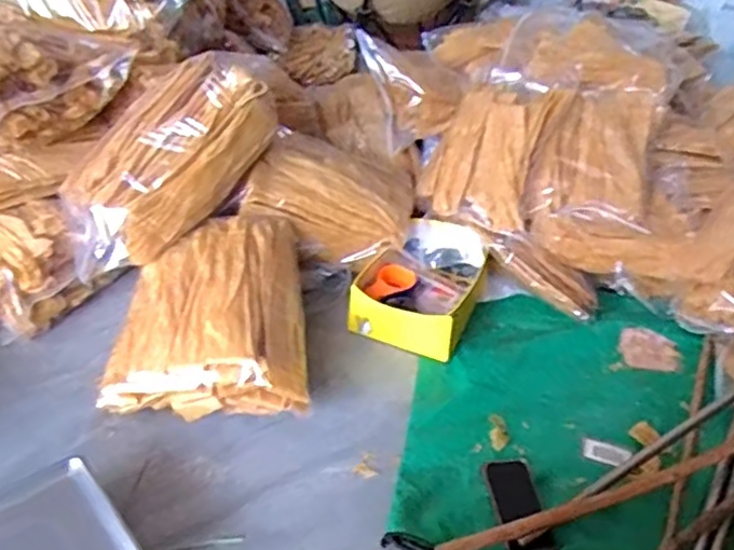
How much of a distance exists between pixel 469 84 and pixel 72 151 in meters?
0.920

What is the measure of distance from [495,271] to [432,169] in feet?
0.954

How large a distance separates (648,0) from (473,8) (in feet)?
2.664

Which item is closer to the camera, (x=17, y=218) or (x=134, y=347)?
(x=134, y=347)

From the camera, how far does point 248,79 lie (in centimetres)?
115.0

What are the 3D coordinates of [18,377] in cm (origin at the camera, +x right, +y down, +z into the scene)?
(-62.1, 18.4, 118.5)

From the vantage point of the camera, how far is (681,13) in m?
2.393

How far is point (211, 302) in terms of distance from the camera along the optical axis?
3.715 ft

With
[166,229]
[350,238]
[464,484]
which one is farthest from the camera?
[350,238]

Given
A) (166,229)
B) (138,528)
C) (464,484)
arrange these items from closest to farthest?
(138,528) → (464,484) → (166,229)

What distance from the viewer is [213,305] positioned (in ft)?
3.677

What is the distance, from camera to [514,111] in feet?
4.799

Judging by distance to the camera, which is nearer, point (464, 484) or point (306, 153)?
point (464, 484)

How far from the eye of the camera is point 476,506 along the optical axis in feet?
3.412

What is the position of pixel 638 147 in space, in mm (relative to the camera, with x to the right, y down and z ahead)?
(607, -286, 1484)

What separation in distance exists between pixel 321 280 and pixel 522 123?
561mm

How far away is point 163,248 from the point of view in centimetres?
120.1

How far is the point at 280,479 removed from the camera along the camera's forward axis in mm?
1048

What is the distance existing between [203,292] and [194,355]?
4.82 inches

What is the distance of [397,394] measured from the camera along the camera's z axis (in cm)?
121.4

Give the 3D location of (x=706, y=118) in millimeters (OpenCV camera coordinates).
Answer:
(854, -395, 1671)

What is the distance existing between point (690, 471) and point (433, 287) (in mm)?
608

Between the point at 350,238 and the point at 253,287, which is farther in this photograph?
the point at 350,238
